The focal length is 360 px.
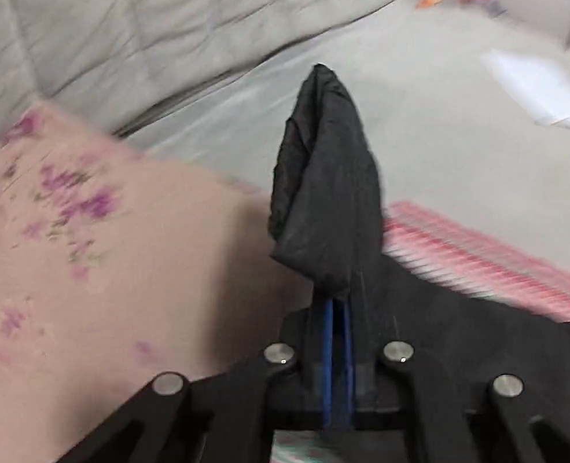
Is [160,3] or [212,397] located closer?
[212,397]

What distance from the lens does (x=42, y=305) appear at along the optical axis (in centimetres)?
17.9

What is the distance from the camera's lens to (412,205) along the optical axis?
391 millimetres

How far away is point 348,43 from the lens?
0.66m

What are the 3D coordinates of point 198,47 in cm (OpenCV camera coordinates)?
(-14.7, -28.5, 50.4)

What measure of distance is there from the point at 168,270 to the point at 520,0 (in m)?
1.97

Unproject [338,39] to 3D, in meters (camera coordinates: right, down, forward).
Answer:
(0.105, -0.410, 0.679)

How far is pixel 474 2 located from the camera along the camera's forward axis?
1263 millimetres

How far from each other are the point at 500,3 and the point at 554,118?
1379 mm

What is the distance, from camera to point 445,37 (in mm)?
723

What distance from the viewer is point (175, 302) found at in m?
0.22

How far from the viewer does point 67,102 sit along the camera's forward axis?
1.290 feet

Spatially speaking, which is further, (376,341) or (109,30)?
(109,30)

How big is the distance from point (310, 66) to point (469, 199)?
0.37 meters

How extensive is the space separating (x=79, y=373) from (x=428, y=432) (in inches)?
7.30

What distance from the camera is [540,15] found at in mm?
1186

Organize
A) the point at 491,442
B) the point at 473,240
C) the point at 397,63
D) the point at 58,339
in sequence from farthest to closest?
the point at 397,63, the point at 473,240, the point at 58,339, the point at 491,442

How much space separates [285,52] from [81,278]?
0.58 m

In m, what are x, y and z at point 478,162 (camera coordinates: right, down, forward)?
(0.265, -0.092, 0.434)

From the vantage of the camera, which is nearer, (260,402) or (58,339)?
(260,402)

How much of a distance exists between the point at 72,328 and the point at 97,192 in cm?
10.6

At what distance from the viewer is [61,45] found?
1.167 ft

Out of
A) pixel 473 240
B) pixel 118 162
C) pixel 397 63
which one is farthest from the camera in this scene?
pixel 397 63
